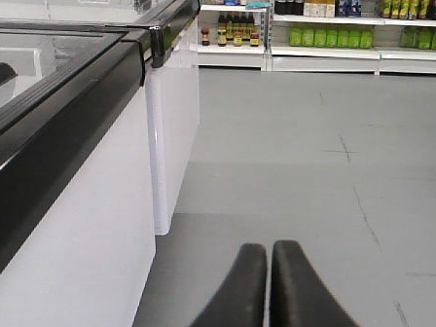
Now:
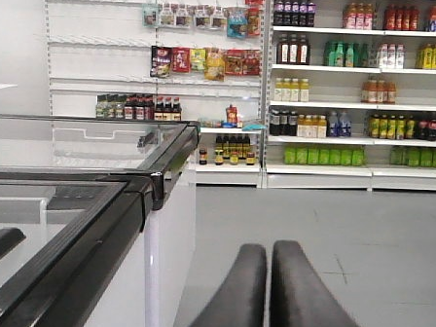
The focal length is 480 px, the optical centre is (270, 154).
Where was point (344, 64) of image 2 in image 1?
out of view
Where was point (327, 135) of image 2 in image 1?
[336, 15]
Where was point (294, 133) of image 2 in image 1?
[301, 12]
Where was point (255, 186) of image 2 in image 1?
[259, 69]
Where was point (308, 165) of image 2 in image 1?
[314, 48]
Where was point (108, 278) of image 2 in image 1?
[109, 121]
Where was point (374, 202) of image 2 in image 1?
[381, 86]
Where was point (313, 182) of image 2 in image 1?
[319, 65]
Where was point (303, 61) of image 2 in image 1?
out of view
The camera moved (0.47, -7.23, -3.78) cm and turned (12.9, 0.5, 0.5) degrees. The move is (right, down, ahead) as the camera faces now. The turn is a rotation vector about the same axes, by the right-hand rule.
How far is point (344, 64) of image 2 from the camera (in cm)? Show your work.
Same point in image 1: out of view, so can't triangulate
Depth by eye ≈ 397.6 cm
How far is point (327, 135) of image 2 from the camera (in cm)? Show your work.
Same point in image 1: (336, 15)
Lens distortion: small
Corrected for the turn = (336, 15) rotated by (-12.9, -0.5, -0.5) degrees = (329, 126)
Shift in y = 126 − 135 = -9 px, too small to triangulate
Depth by eye ≈ 412.0 cm
